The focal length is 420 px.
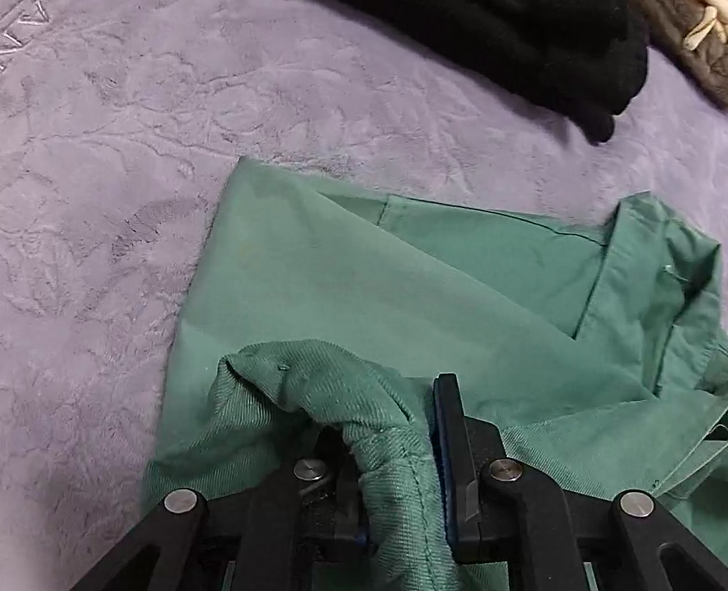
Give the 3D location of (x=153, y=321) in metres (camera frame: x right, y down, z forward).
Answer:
(-0.081, 0.011, 0.149)

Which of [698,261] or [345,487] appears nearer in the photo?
[345,487]

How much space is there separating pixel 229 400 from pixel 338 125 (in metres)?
0.136

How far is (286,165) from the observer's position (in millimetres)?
179

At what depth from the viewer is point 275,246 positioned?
0.154 meters

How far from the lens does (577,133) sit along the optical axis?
0.258 meters

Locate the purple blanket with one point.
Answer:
[31,222]

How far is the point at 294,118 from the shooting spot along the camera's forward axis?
18.5cm

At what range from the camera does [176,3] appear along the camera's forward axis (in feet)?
0.579

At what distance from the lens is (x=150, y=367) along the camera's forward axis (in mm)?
146

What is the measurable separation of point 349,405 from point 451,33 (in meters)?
0.227

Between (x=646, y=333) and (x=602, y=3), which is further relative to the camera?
(x=646, y=333)

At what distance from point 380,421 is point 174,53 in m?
0.196

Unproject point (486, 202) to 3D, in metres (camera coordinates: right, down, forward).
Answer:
(0.064, -0.049, 0.213)

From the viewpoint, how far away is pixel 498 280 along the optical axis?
0.618 feet

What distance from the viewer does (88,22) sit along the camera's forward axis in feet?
0.512

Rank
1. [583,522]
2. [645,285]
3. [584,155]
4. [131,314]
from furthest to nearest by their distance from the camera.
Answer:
1. [584,155]
2. [645,285]
3. [131,314]
4. [583,522]

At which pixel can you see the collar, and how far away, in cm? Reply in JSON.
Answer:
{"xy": [650, 249], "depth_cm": 22.3}

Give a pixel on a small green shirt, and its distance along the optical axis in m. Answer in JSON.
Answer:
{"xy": [409, 290], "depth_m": 0.164}

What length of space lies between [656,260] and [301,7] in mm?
273
